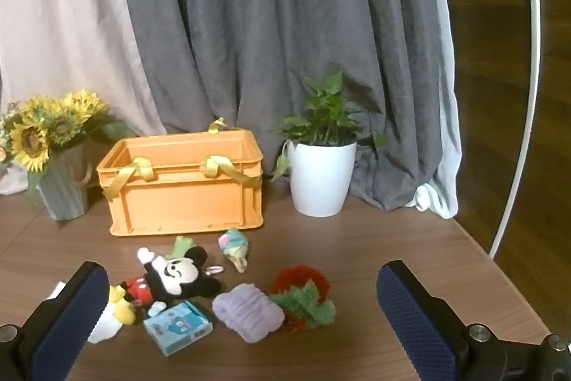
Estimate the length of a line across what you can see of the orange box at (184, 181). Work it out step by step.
Actual span ≈ 28.1 cm
Edge pixels: (102, 189), (262, 174)
Span in the image = √((262 - 102)² + (189 - 174)²) = 161 px
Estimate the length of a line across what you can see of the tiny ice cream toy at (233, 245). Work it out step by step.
Actual span ≈ 5.7 cm
Edge pixels: (223, 234), (247, 260)
Span in the image = √((247 - 223)² + (260 - 234)²) = 35 px
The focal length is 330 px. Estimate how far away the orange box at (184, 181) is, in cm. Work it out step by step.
Distance = focal length × actual span / span in the image = 330 × 28.1 / 161 = 57.6 cm
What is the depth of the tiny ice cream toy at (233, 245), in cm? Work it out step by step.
Distance = focal length × actual span / span in the image = 330 × 5.7 / 35 = 53.7 cm
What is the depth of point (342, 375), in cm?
30.7
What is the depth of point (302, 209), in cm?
65.1
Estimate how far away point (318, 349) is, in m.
0.348
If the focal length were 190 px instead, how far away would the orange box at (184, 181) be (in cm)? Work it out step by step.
Distance = focal length × actual span / span in the image = 190 × 28.1 / 161 = 33.2 cm
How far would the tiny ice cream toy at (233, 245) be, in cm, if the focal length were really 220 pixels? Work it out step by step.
Distance = focal length × actual span / span in the image = 220 × 5.7 / 35 = 35.8 cm
